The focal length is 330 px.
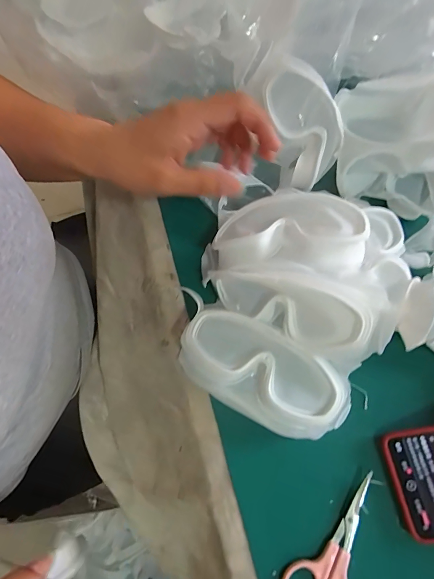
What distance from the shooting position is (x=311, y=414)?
26.4 centimetres

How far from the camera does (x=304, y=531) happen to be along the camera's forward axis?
10.30 inches

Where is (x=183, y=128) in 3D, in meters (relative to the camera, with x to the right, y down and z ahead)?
(-0.024, -0.115, 0.241)

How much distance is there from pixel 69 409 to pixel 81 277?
8.20 inches

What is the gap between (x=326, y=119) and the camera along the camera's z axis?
30.6cm

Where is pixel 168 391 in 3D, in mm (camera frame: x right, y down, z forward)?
(-46, 96, 317)

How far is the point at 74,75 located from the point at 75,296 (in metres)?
0.232

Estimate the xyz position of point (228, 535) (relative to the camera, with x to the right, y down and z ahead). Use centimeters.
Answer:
(0.9, 19.1, 26.0)

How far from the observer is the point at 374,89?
34.6 centimetres

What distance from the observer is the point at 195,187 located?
0.843ft

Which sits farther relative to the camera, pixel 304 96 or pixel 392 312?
pixel 304 96

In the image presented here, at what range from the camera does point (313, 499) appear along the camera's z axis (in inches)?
10.63

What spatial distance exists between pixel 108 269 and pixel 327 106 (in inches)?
10.96

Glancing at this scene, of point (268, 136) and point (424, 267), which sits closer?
point (268, 136)

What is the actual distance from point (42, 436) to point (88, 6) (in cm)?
45.0

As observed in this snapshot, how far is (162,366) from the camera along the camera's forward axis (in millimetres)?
328

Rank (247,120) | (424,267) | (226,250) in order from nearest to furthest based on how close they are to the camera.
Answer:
(247,120)
(226,250)
(424,267)

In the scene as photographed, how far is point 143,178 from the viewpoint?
0.253 m

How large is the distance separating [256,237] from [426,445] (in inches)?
8.50

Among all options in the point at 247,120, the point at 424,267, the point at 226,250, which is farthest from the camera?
the point at 424,267

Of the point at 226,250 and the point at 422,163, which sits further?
the point at 422,163

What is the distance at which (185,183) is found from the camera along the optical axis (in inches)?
9.95

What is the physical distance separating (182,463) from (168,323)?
12.7 cm
